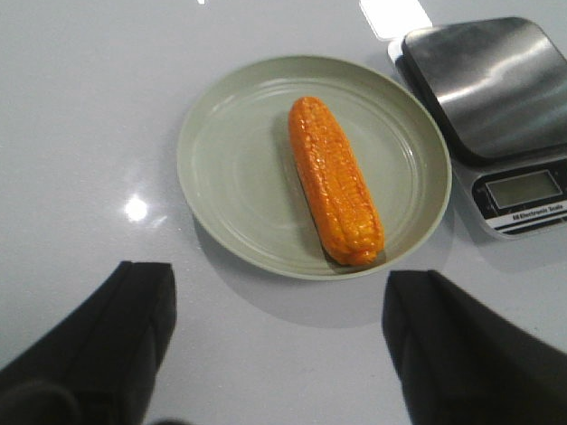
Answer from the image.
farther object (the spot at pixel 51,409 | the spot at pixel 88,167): The spot at pixel 88,167
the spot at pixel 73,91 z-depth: 36.4 centimeters
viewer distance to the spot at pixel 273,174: 33.3 centimeters
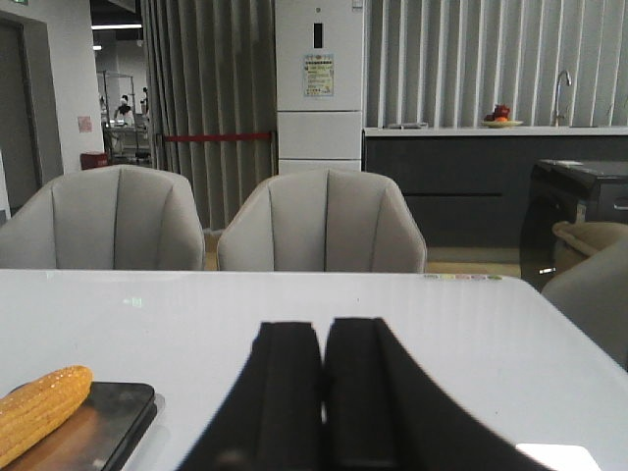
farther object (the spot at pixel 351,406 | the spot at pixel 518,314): The spot at pixel 518,314
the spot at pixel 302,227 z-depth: 120.8 centimeters
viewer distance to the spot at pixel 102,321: 70.6 centimeters
